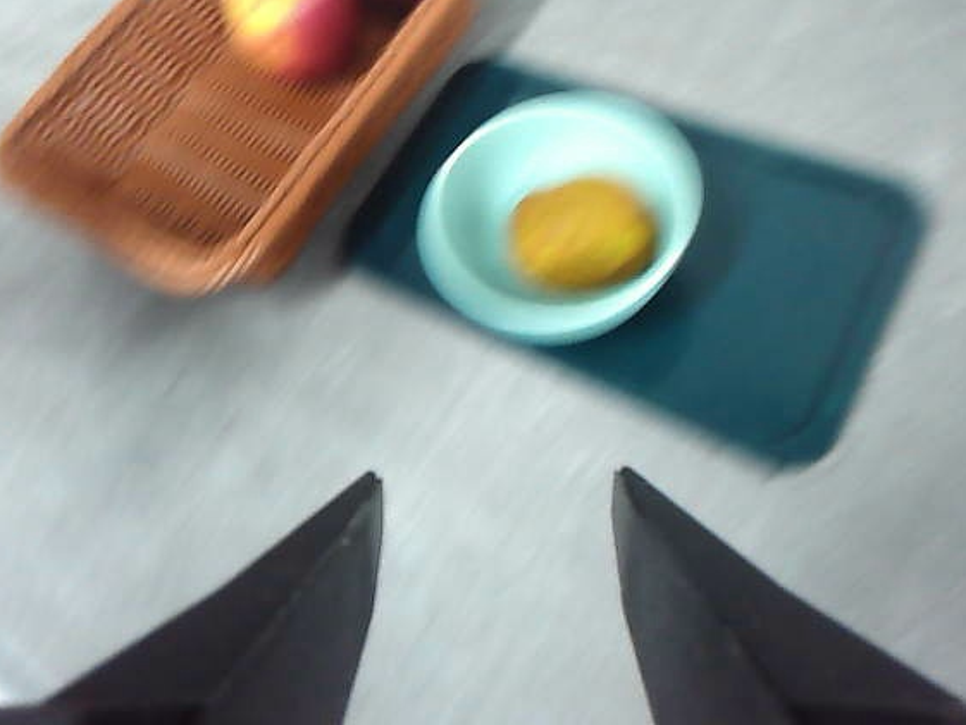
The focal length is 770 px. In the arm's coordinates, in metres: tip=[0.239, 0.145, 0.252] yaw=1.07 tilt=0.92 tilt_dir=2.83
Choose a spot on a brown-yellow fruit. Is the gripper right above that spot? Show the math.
Brown-yellow fruit: pixel (582, 235)
Spot straight below the gripper: (628, 660)
Offset right in the image: about 0.000 m
Offset up in the image: about 0.167 m
Image right, in the arm's axes = (cos(yaw), sin(yaw)) = (cos(1.07), sin(1.07)) = (0.480, 0.877)
Image up, in the arm's axes = (-sin(yaw), cos(yaw)) = (-0.877, 0.480)
Move = offset right * image right + offset up * image up = 0.000 * (0.480, 0.877) + 0.167 * (-0.877, 0.480) = (-0.146, 0.080) m
Target = tip + move = (0.239, 0.145) + (-0.146, 0.080) = (0.093, 0.225) m
Distance to move = sqrt((-0.146)^2 + 0.080^2) = 0.166 m
Lined up (within 0.02 m)? 0.166 >= 0.02, so no
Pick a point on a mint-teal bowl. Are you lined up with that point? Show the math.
Mint-teal bowl: pixel (448, 235)
Spot straight below the gripper: (628, 660)
Offset right in the image: about -0.064 m
Offset up in the image: about 0.177 m
Image right, in the arm's axes = (cos(yaw), sin(yaw)) = (cos(1.07), sin(1.07)) = (0.480, 0.877)
Image up, in the arm's axes = (-sin(yaw), cos(yaw)) = (-0.877, 0.480)
Move = offset right * image right + offset up * image up = -0.064 * (0.480, 0.877) + 0.177 * (-0.877, 0.480) = (-0.186, 0.029) m
Target = tip + move = (0.239, 0.145) + (-0.186, 0.029) = (0.053, 0.174) m
Distance to move = sqrt((-0.186)^2 + 0.029^2) = 0.188 m
Lined up (within 0.02 m)? 0.188 >= 0.02, so no
